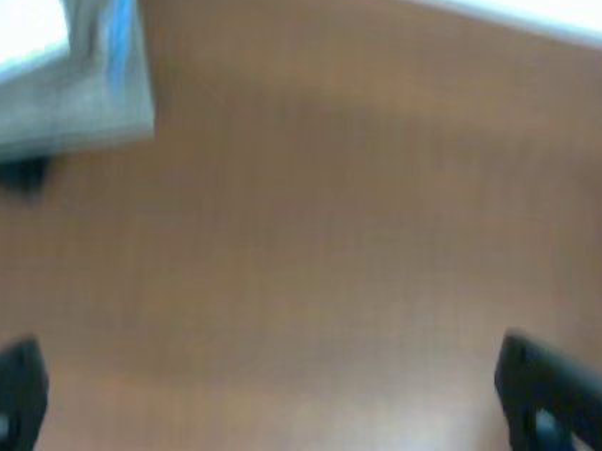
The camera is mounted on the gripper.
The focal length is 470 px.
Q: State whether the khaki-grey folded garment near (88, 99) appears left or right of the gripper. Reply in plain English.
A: Going by the photo, left.
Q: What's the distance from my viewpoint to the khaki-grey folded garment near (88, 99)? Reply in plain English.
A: 0.370 meters or so.
